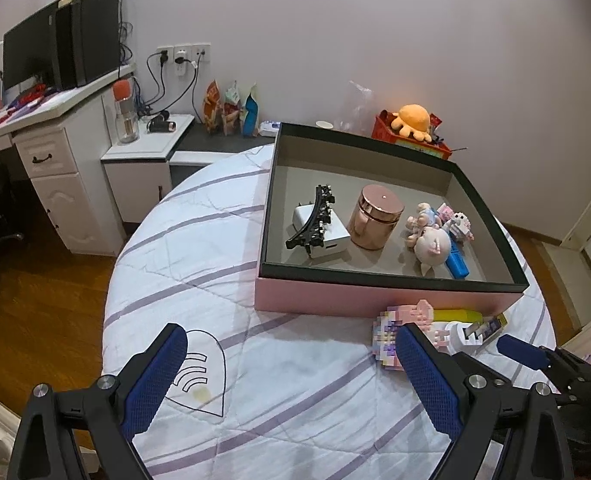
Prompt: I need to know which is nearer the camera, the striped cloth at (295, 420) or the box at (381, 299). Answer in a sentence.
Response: For the striped cloth at (295, 420) versus the box at (381, 299), closer to the camera is the striped cloth.

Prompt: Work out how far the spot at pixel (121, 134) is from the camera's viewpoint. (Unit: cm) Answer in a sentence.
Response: Relative to the camera, the spot at pixel (121, 134) sits at a depth of 84.2 cm.

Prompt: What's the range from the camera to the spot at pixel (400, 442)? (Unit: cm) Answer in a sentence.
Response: From the lens, the spot at pixel (400, 442) is about 14.6 cm away.

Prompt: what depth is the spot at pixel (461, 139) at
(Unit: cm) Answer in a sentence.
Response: The camera is separated from the spot at pixel (461, 139) by 117.3 cm.

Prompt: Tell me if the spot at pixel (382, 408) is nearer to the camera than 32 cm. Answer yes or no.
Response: Yes

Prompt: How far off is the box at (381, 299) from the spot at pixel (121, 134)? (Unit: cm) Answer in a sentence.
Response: The Euclidean distance from the spot at pixel (121, 134) to the box at (381, 299) measures 110.8 cm.

